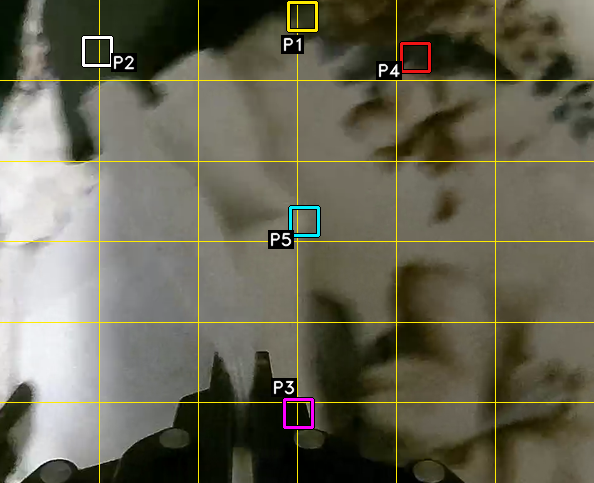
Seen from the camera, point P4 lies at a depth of 175 mm.
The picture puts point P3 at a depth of 90 mm.
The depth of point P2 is 253 mm.
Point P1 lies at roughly 210 mm from the camera.
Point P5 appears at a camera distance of 205 mm.
